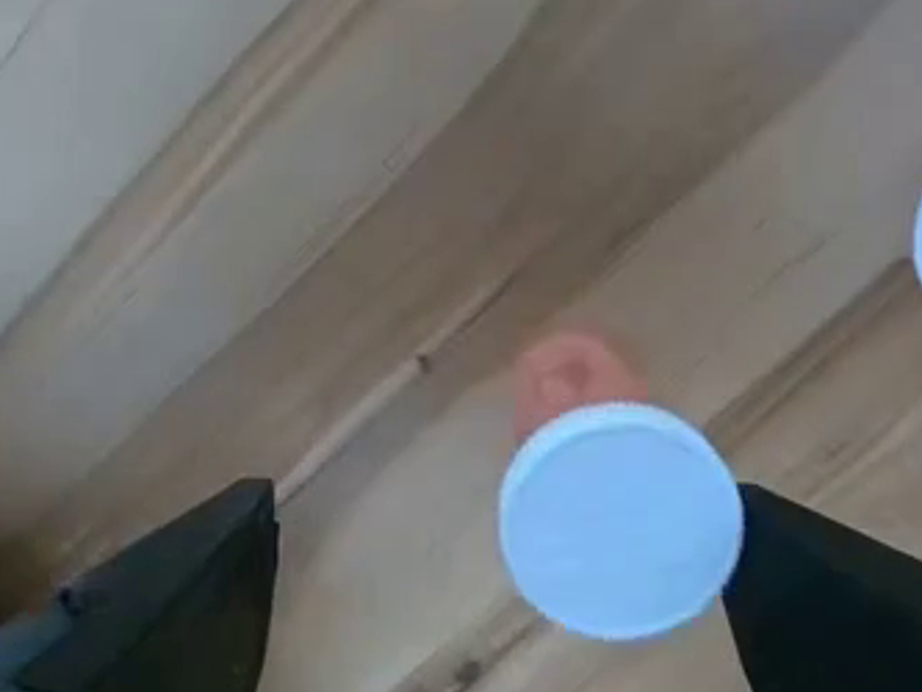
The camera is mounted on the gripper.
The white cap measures 1.0 inches across.
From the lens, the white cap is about 3.6 inches away.
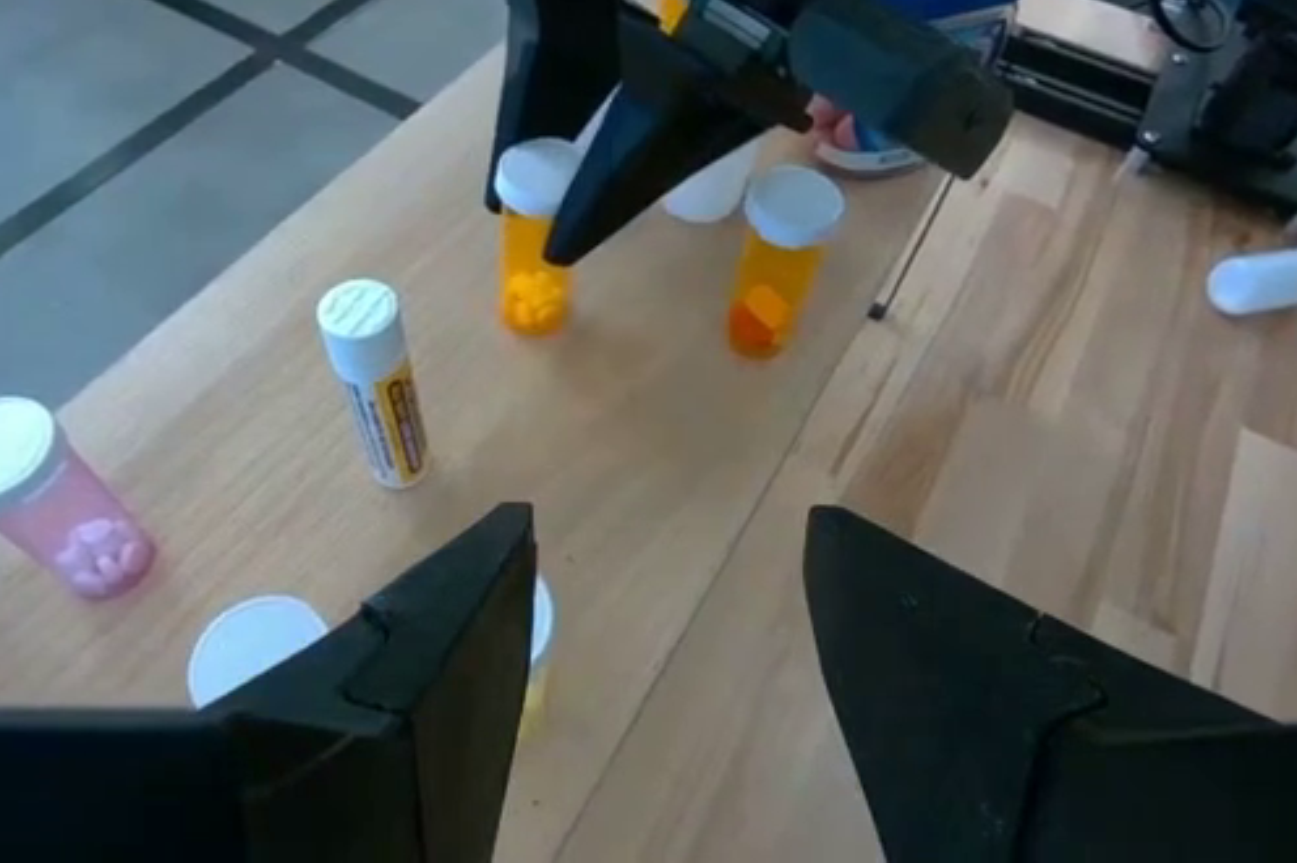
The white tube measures 0.7 inches across.
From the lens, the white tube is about 8.0 inches away.
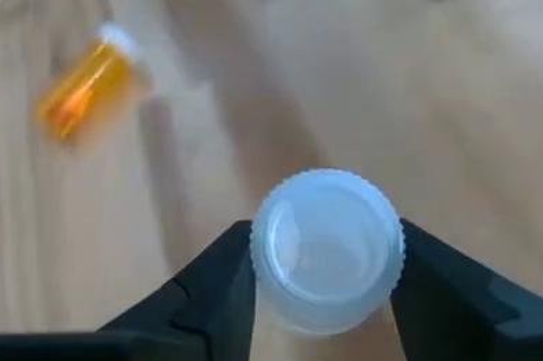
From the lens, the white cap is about 3.6 inches away.
